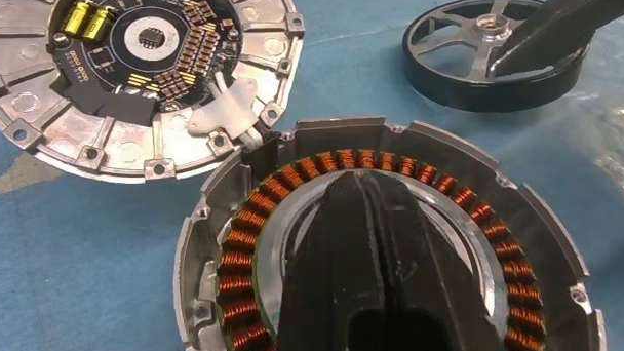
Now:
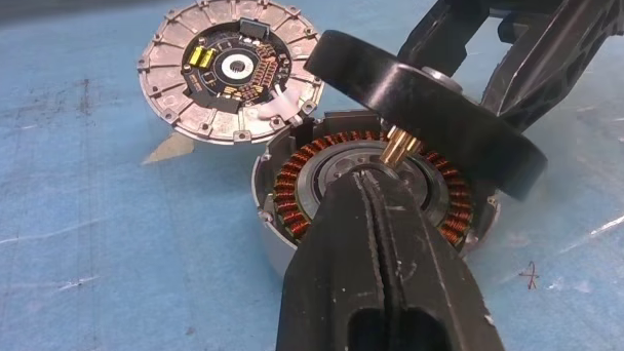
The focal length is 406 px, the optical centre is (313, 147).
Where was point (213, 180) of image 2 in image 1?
[116, 223]
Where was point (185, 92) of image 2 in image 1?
[55, 86]
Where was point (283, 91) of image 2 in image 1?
[230, 85]
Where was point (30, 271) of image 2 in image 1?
out of view
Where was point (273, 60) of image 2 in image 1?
[212, 28]
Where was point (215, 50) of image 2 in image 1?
[112, 9]
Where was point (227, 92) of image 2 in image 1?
[134, 85]
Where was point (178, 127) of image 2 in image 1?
[40, 154]
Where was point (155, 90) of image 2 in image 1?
out of view
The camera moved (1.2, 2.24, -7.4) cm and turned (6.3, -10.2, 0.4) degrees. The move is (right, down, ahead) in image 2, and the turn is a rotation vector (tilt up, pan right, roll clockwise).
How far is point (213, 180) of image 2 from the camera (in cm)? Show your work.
Same point in image 1: (116, 223)
Lens distortion: small
With the camera's turn undone = (116, 223) rotated by (-6.3, 10.2, -0.4) degrees = (196, 265)
Shift in y = 265 - 180 = 85 px
Pixels from centre = 265 - 147 = 118 px
Depth = (focal length · move down - pixels from centre · move ahead) / shift = (406 · 2.24 - 118 · (-7.4)) / 85 = (909.44 - (-873.2)) / 85 = 1782.64 / 85 = 21.0 cm
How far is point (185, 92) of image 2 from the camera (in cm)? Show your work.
Same point in image 1: (55, 86)
Lens distortion: small
With the camera's turn undone = (55, 86) rotated by (-6.3, 10.2, -0.4) degrees = (149, 136)
Shift in y = 136 - 92 = 44 px
Pixels from centre = 136 - 147 = -11 px
Depth = (focal length · move down - pixels from centre · move ahead) / shift = (406 · 2.24 - (-11) · (-7.4)) / 44 = (909.44 - 81.4) / 44 = 828.04 / 44 = 18.8 cm
